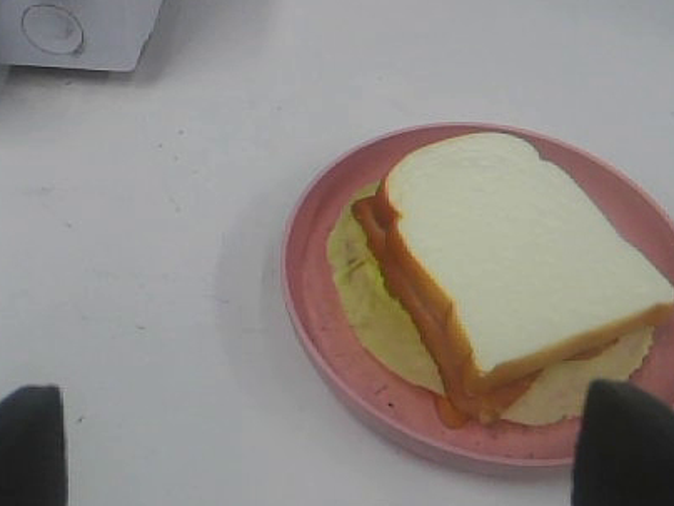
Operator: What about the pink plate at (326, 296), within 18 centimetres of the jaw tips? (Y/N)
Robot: N.
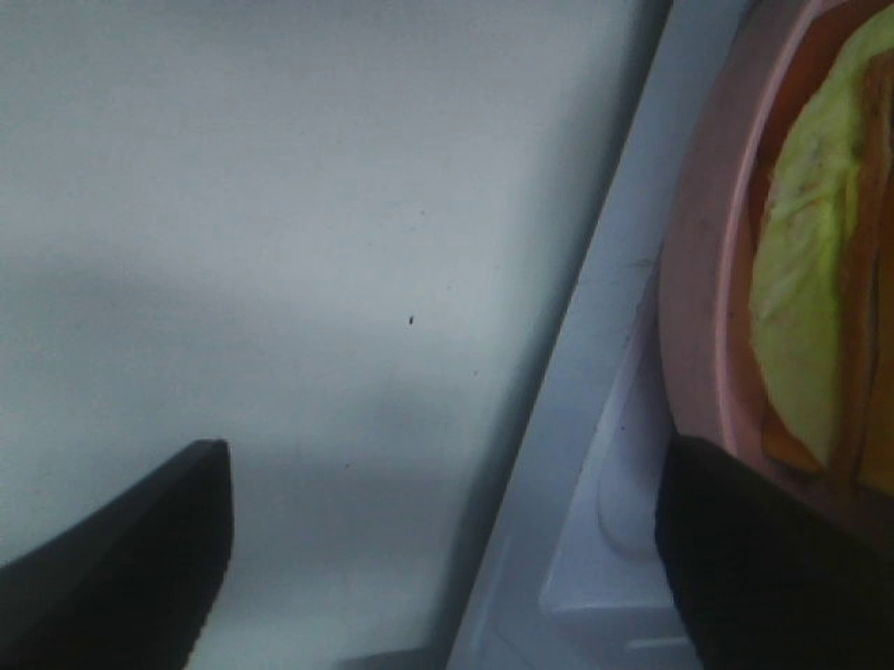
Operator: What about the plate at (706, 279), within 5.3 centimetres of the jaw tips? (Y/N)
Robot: N.
